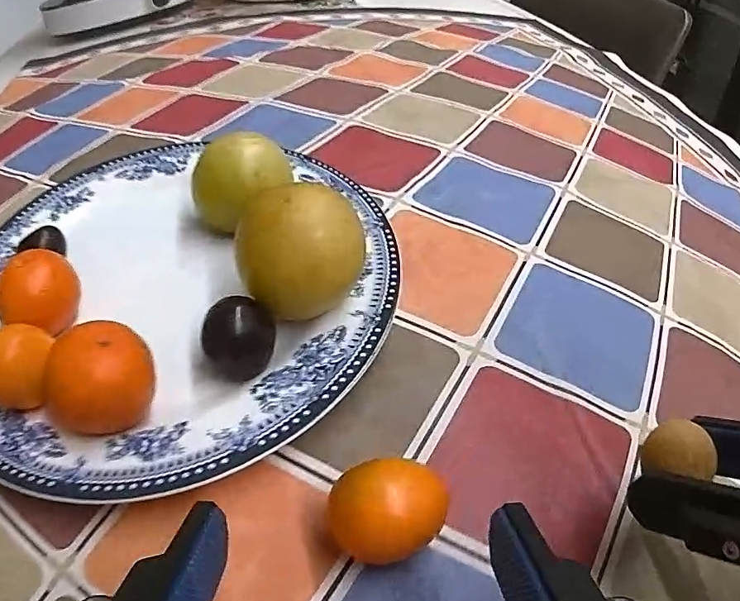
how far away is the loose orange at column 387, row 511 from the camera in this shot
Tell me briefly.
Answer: 5.0 inches, roughly.
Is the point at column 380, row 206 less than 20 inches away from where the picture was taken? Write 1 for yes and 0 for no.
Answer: 1
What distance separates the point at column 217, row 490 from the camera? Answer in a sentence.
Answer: The depth is 6.0 inches.
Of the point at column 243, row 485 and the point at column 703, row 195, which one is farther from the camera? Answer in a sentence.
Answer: The point at column 703, row 195 is the farther one.
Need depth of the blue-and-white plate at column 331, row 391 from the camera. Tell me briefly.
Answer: Close to 6.6 inches.
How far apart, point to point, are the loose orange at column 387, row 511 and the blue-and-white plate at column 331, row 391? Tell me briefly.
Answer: approx 2.0 inches
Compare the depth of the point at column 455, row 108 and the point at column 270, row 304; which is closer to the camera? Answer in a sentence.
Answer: The point at column 270, row 304 sits closer.
